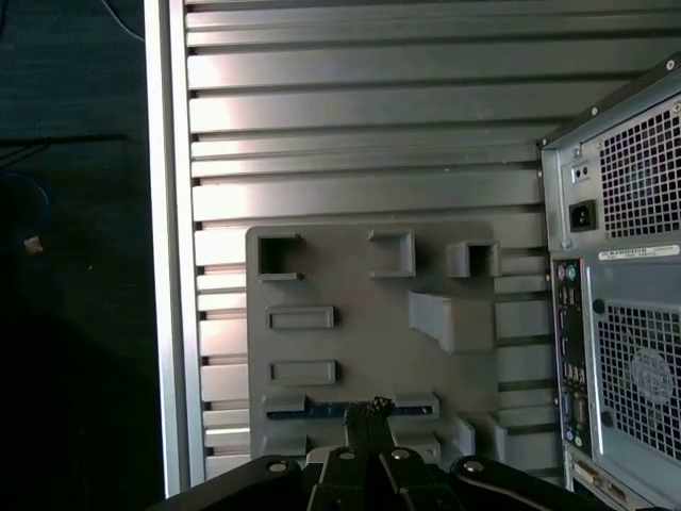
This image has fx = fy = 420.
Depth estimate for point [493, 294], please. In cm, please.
37.0 centimeters, roughly.

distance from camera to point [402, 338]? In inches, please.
That's 14.4 inches.

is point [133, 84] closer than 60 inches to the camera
Yes.

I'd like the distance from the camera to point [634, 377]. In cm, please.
Somewhere near 27.4 centimeters.

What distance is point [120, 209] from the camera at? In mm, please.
Somewhere near 1194 millimeters.

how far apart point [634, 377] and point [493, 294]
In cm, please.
Roughly 12.2 centimeters.

